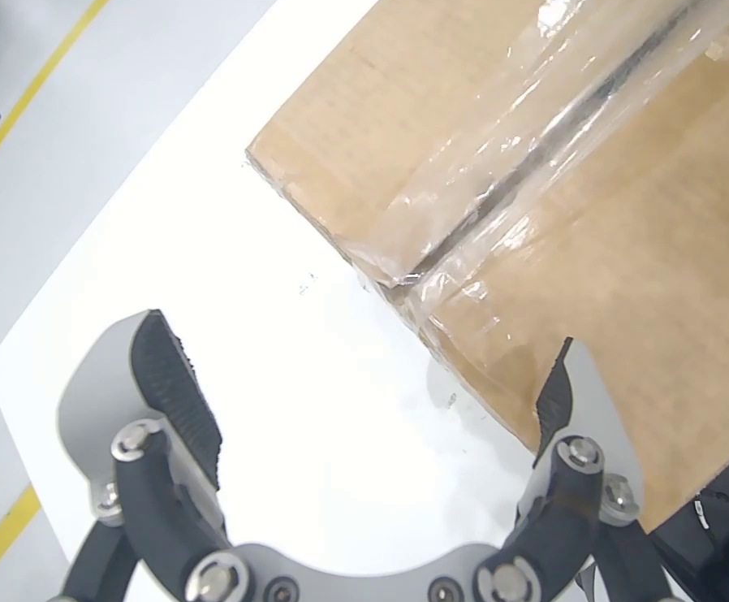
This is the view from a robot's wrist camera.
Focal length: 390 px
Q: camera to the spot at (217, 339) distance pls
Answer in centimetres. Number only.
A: 38.8
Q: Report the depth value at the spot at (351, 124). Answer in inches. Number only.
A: 6.9
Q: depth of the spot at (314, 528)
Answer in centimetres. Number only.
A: 32.0
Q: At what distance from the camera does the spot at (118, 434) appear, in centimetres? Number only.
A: 7.9
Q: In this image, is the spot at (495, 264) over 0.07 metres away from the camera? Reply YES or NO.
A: YES
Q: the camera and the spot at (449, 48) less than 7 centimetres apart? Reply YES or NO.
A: NO
